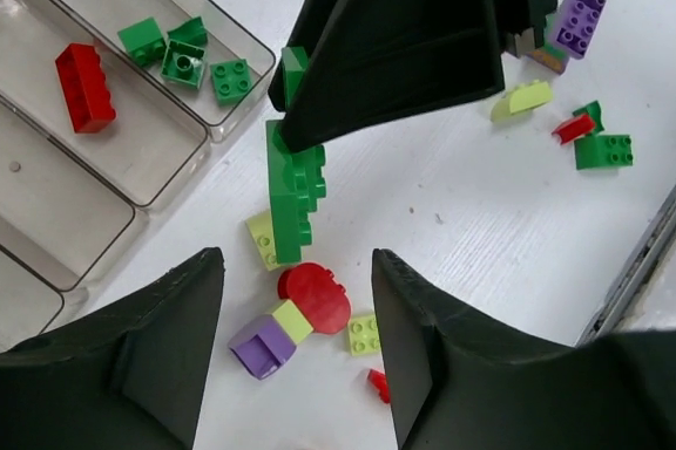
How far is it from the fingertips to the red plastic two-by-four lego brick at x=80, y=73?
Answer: 11.6 inches.
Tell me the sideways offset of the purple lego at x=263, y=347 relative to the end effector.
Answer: Left by 1.2 inches.
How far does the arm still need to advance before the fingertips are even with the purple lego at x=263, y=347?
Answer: 2.1 inches.
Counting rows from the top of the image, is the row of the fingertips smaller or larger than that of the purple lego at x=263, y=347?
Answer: Smaller.
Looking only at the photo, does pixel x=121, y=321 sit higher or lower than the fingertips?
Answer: Lower.
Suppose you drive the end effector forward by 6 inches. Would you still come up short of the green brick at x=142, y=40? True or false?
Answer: True.
